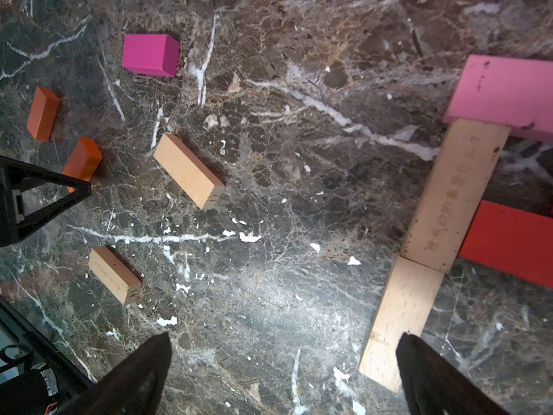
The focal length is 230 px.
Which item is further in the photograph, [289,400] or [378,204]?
[289,400]

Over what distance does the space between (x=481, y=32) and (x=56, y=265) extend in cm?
51.3

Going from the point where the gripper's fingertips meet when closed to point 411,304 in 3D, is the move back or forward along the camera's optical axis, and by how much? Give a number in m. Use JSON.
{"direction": "forward", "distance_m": 0.038}

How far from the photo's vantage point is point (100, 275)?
0.886 feet

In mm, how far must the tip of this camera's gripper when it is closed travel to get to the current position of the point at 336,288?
82

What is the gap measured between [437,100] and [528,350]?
138mm

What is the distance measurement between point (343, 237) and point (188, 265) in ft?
0.499

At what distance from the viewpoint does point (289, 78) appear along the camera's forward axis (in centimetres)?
17.7

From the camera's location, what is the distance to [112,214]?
280 millimetres

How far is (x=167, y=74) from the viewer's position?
22.2cm

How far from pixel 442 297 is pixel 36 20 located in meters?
0.570

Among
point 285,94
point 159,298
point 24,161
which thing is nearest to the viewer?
point 285,94

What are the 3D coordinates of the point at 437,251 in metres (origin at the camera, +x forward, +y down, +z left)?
(0.126, 0.023, -0.089)

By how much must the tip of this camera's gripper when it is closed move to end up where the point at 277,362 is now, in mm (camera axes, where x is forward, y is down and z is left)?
(94, 66, 2)

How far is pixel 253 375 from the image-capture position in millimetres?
199

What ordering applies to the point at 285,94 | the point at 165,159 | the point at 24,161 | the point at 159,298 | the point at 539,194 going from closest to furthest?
the point at 539,194 → the point at 285,94 → the point at 165,159 → the point at 159,298 → the point at 24,161

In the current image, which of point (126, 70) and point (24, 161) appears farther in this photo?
point (24, 161)

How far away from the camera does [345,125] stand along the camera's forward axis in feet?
0.526

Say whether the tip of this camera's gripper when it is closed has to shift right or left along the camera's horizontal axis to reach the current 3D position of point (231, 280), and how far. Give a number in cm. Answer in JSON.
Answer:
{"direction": "left", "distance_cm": 4.2}

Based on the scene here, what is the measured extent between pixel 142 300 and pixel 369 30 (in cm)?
31.1

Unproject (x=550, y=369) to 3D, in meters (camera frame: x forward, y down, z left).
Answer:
(0.117, 0.079, -0.144)

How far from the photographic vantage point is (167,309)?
24.3 centimetres

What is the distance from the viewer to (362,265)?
157 millimetres

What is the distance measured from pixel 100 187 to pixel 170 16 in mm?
195

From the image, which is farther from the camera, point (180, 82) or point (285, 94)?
point (180, 82)

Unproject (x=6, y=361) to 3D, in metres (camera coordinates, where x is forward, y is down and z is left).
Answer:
(0.359, 0.221, 0.414)

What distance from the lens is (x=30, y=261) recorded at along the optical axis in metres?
0.380
